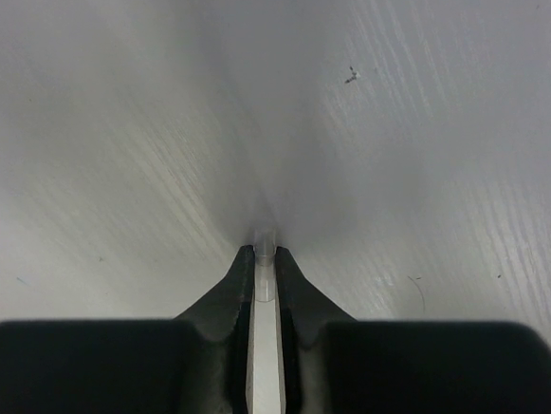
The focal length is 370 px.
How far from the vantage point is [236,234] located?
146 millimetres

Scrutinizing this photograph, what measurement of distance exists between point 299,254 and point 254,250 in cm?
1.9

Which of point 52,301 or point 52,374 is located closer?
point 52,374

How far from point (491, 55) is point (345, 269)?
93mm

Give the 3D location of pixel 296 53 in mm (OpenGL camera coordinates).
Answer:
(7, 48, -116)

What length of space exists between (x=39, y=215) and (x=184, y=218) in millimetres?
55

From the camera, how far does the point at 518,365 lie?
0.105ft

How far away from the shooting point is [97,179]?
0.435 ft

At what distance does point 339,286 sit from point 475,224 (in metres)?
0.061

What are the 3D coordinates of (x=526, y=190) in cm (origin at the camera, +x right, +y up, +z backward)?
(9.8, 0.6, -14.4)

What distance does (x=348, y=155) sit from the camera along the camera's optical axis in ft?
0.437

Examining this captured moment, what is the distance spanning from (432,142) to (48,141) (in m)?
0.134

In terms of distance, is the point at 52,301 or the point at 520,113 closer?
the point at 520,113

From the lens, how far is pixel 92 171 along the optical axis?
13.1cm

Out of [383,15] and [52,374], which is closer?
[52,374]

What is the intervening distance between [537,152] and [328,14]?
93 millimetres

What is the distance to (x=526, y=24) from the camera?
11.6 centimetres

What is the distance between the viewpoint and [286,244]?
15.0 cm

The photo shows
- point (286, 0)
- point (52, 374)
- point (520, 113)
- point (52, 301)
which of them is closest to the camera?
point (52, 374)

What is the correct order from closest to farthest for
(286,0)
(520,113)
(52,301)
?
(286,0)
(520,113)
(52,301)

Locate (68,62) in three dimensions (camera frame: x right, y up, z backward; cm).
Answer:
(-6.4, 4.5, -11.4)

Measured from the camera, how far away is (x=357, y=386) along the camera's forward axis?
3.3 cm

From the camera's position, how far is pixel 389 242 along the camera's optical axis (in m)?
0.153
